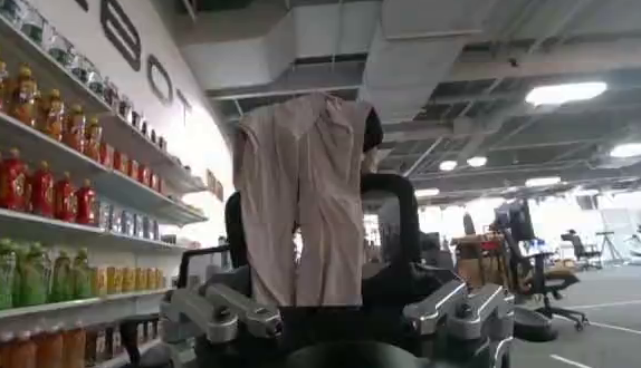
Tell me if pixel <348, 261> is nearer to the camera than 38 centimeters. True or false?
false
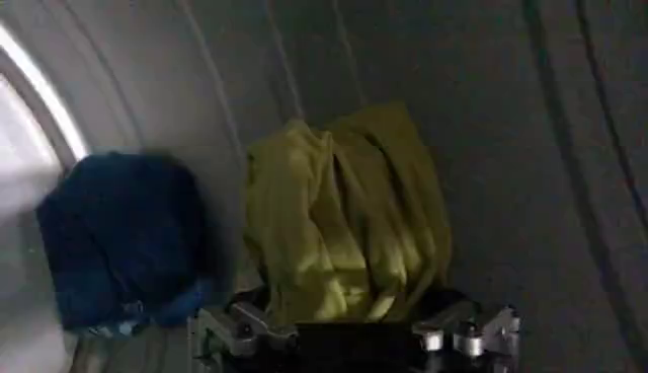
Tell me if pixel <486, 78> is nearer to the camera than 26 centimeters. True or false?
true
